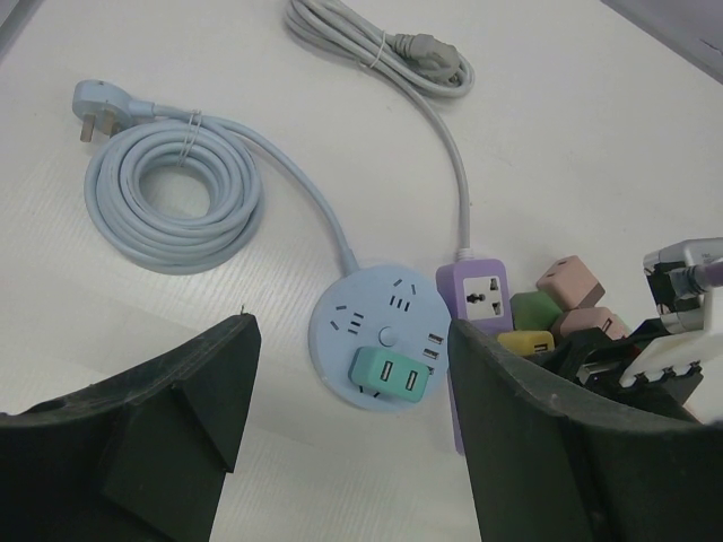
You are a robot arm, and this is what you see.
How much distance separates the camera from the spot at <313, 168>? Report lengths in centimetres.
36.3 centimetres

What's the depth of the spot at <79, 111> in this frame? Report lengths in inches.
11.4 inches

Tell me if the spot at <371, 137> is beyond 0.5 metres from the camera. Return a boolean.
false

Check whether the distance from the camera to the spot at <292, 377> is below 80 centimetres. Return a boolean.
true

